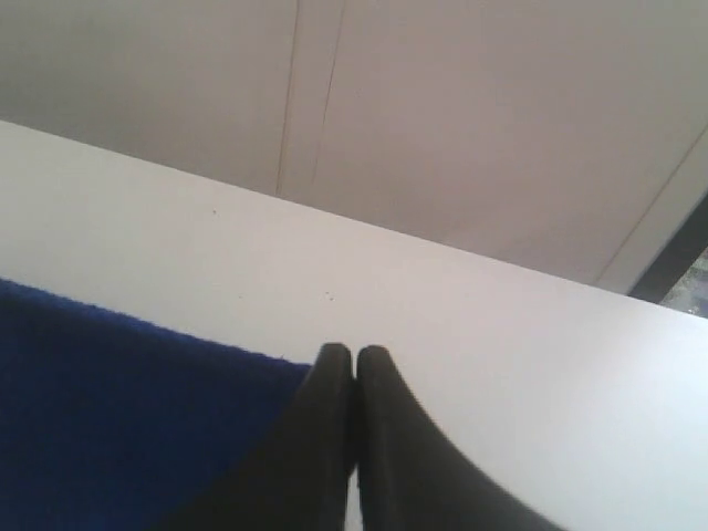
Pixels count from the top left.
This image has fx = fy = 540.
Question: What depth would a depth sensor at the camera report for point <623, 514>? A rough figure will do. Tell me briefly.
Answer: From where the picture was taken, point <623, 514> is about 312mm away.

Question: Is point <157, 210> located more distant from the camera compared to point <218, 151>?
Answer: no

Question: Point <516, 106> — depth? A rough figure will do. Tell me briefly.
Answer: The estimated depth of point <516, 106> from the camera is 739mm.

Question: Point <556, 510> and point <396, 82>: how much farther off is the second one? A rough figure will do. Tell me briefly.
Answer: The additional distance from the camera to point <396, 82>, beyond point <556, 510>, is 443mm.

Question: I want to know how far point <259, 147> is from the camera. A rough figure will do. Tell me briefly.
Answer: Point <259, 147> appears at a camera distance of 858mm.

